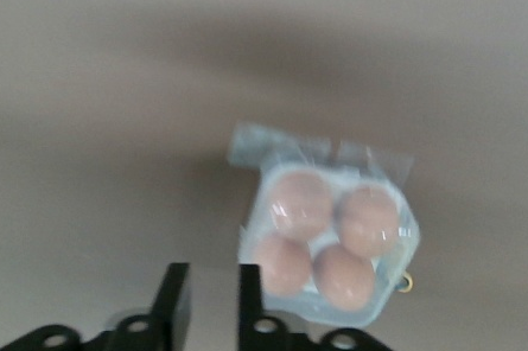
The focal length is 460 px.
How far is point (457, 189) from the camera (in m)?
0.34
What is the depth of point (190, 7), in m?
0.29
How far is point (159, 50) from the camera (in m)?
0.30
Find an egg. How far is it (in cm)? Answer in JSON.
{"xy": [284, 260], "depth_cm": 30.3}
